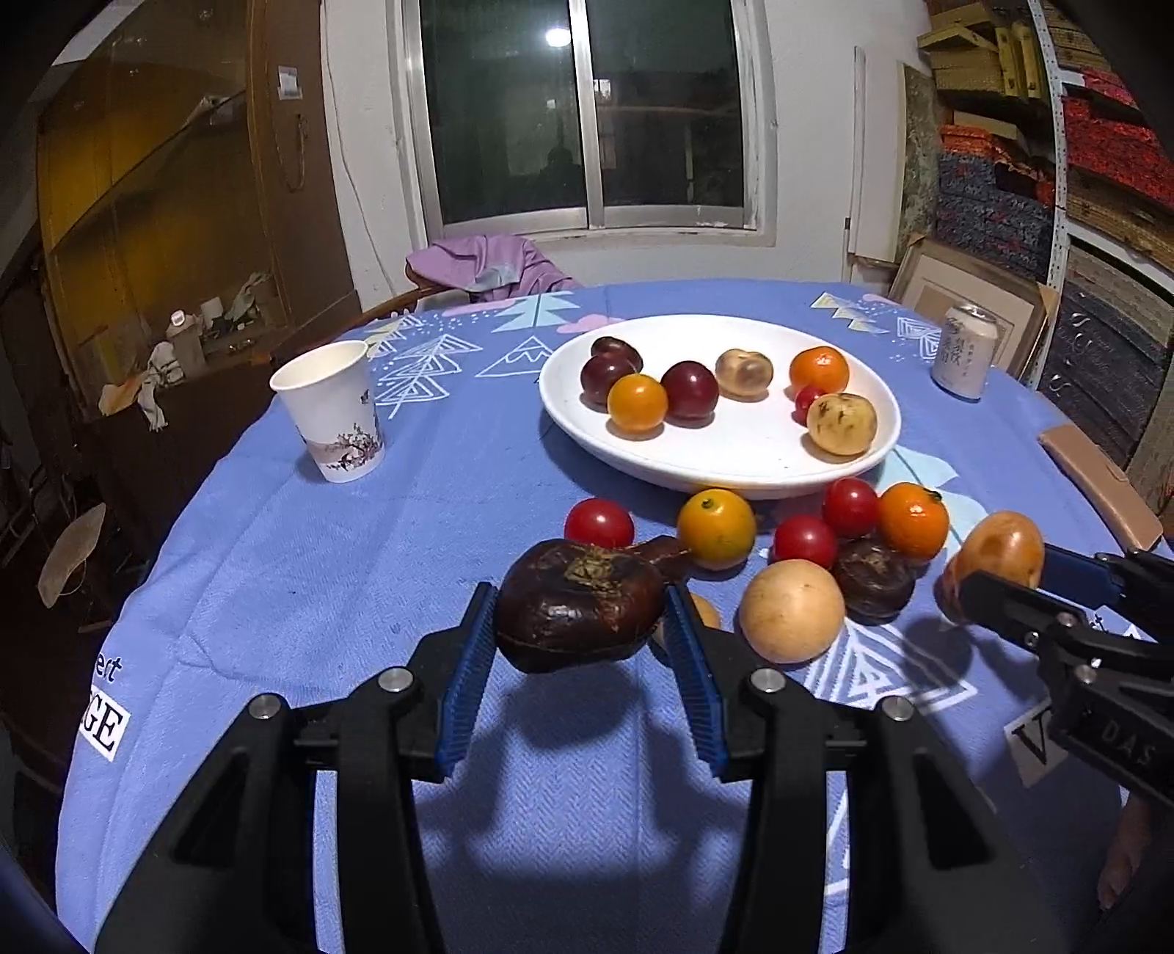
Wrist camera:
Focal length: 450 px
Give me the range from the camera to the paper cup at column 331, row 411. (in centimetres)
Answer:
25 centimetres
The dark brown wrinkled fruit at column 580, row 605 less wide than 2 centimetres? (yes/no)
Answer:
No
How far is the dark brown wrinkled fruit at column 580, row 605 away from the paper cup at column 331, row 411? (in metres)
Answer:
0.23 metres
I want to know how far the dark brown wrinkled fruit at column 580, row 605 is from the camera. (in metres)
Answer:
0.10 metres
